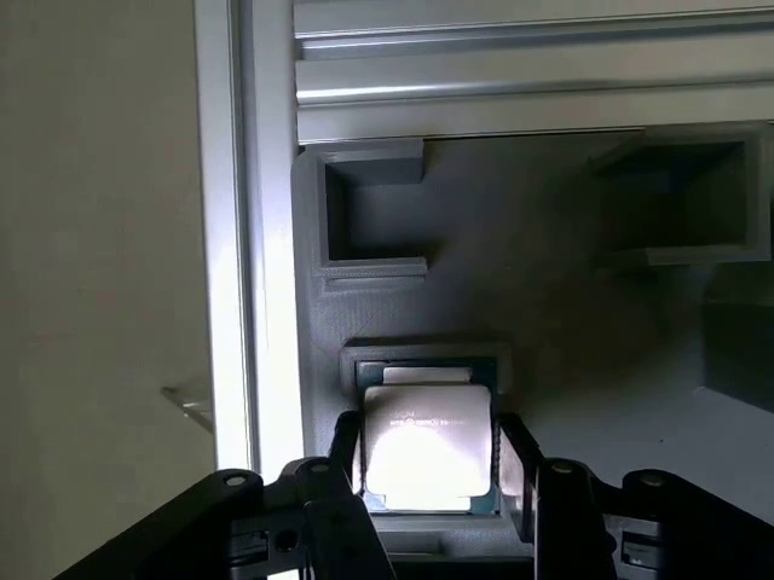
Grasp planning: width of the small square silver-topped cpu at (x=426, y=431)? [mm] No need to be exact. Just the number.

41

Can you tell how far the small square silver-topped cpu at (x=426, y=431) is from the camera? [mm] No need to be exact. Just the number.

156

